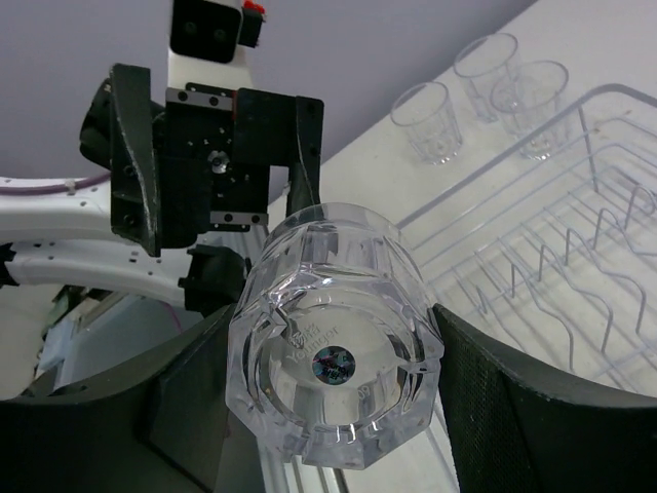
Query: Give the depth of the point at x=530, y=199 relative to the camera. A rough figure will do. Don't use digits.
Result: Forty-eight centimetres
Query: How much distance separates the camera from the point at x=578, y=240? A rough figure will do. Don't use digits.
Result: Forty-two centimetres
Query: Compare the depth of the point at x=95, y=187 and the point at x=303, y=59. Which is farther?
Result: The point at x=303, y=59
Query: Which is more close to camera, the point at x=180, y=196 or the point at x=238, y=457?
Result: The point at x=180, y=196
Query: What's the camera depth reading for the point at x=182, y=454? A rough figure will do. Don't use digits.
Result: Nine centimetres
